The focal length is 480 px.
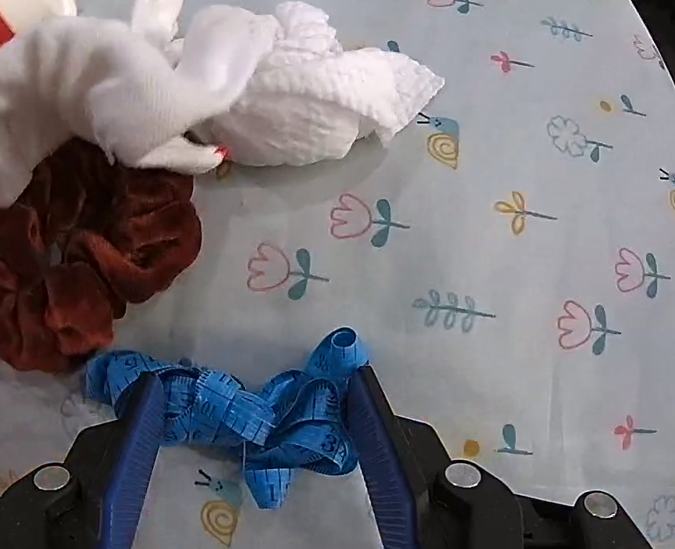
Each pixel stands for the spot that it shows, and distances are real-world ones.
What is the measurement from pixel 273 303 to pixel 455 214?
6.2 centimetres

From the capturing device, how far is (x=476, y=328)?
0.138 meters

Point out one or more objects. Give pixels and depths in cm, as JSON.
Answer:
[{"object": "tissue", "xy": [316, 100], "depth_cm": 13.0}, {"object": "blue tape", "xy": [245, 413], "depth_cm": 11.2}]

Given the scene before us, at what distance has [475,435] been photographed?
13.0 centimetres

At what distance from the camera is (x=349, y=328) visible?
127 millimetres

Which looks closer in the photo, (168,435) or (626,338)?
(168,435)

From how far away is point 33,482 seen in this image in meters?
0.065

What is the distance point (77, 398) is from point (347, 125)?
117mm

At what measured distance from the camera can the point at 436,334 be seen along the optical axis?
5.43 inches

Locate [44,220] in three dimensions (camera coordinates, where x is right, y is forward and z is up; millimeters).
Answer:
(-82, 118, 15)

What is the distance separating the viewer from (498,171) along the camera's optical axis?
152 mm

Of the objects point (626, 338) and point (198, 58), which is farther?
point (626, 338)

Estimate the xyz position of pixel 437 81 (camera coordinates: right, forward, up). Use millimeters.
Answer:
(37, 161, 67)

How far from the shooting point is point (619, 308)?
0.458 ft

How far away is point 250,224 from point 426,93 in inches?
3.00

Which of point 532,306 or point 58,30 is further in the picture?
point 532,306

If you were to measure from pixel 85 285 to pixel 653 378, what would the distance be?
177mm

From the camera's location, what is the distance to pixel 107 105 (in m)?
0.079
